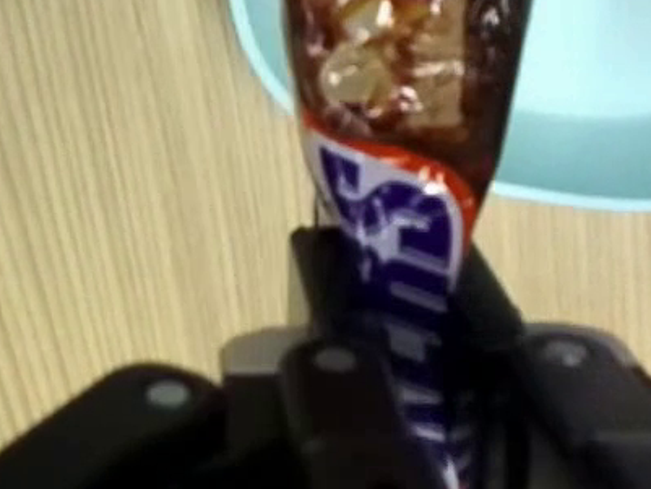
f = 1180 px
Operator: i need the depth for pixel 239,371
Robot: 13.8 centimeters
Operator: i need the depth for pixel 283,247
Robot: 38.2 centimeters
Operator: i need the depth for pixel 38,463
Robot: 10.8 centimeters
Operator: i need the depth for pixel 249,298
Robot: 39.1 centimeters
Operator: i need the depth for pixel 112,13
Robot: 33.1 centimeters
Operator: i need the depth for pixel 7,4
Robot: 32.5 centimeters
